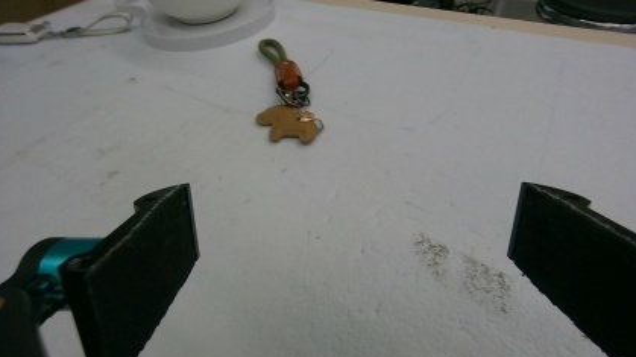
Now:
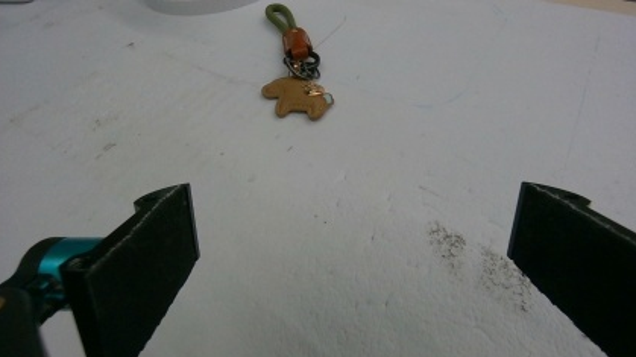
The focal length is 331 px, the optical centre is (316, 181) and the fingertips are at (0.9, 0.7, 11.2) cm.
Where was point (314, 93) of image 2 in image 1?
[305, 119]
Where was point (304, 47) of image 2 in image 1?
[294, 78]
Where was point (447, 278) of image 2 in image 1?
[432, 285]
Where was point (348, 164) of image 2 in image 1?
[338, 184]
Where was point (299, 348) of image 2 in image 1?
[296, 356]
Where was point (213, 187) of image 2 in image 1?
[212, 209]
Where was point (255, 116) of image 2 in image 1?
[250, 142]
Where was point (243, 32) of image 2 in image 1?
[238, 65]
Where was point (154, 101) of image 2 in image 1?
[154, 130]
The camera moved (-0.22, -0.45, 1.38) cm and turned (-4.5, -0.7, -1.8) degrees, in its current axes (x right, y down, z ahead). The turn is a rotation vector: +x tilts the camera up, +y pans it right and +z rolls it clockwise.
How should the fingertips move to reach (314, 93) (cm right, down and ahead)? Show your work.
Same point in image 1: (305, 119)
Lens distortion: small
Without the rotation = (305, 119) rotated by (4.5, 0.7, 1.8) degrees = (311, 91)
Shift in x = 311 - 314 = -3 px, too small to triangulate
Depth by eye ~ 23.7 cm
Right of the camera = (x - centre x) * depth / focal length = (314 - 316) * 23.7 / 331 = -0.1 cm
Down from the camera = (y - centre y) * depth / focal length = (93 - 181) * 23.7 / 331 = -6.3 cm
Offset = (right, down, depth) - fingertips = (-0.1, -6.3, 23.7) - (0.9, 0.7, 11.2) = (-1.0, -7.0, 12.5) cm
Between the fingers? no
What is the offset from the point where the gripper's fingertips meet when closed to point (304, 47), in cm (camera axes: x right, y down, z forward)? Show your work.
Same point in image 1: (294, 78)
Lens distortion: small
Without the rotation = (294, 78) rotated by (4.5, 0.7, 1.8) degrees = (301, 48)
Shift in x = 301 - 304 = -3 px, too small to triangulate
Depth by eye ~ 26.7 cm
Right of the camera = (x - centre x) * depth / focal length = (304 - 316) * 26.7 / 331 = -1.0 cm
Down from the camera = (y - centre y) * depth / focal length = (47 - 181) * 26.7 / 331 = -10.8 cm
Offset = (right, down, depth) - fingertips = (-1.0, -10.8, 26.7) - (0.9, 0.7, 11.2) = (-1.9, -11.5, 15.5) cm
Between the fingers? no
